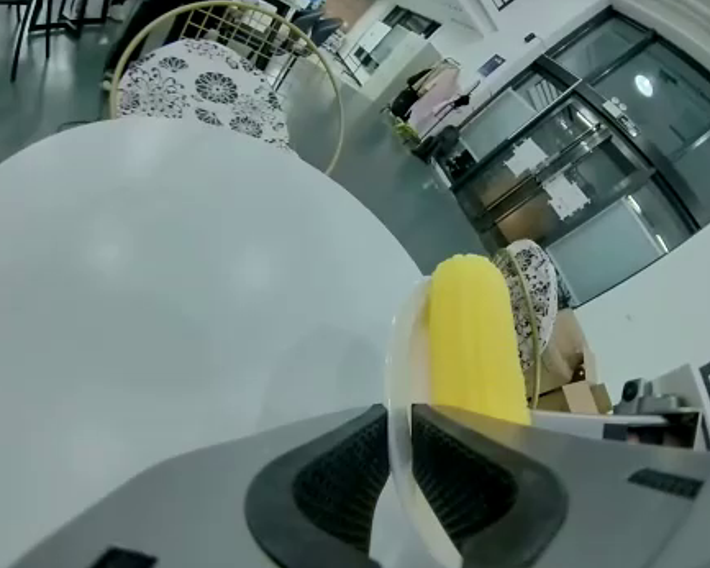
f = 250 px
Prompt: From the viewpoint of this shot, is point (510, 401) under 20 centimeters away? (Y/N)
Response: Y

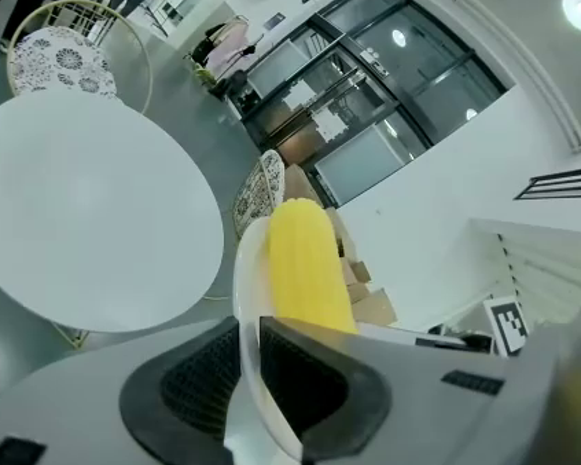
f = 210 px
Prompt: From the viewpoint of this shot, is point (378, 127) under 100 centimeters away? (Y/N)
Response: N

